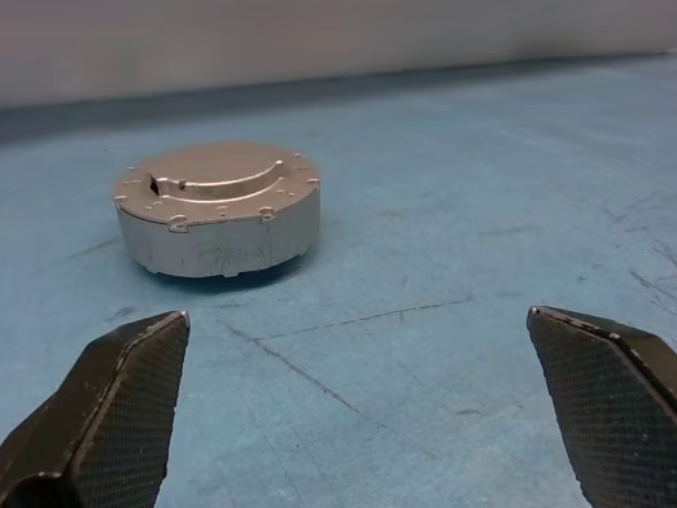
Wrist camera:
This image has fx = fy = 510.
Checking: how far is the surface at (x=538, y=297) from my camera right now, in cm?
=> 25 cm
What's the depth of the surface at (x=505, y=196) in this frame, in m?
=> 0.35 m
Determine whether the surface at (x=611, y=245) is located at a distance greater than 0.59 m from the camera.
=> Nope
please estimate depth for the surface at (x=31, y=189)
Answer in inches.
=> 14 in
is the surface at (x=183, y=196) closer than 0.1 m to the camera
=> Nope
